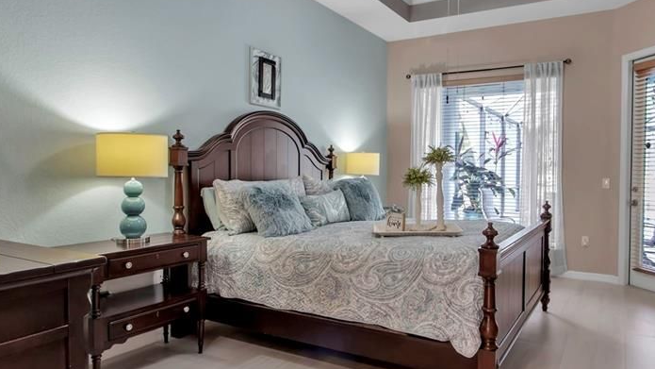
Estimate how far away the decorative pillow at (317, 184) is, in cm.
402.3
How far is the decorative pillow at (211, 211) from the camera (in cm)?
334.8
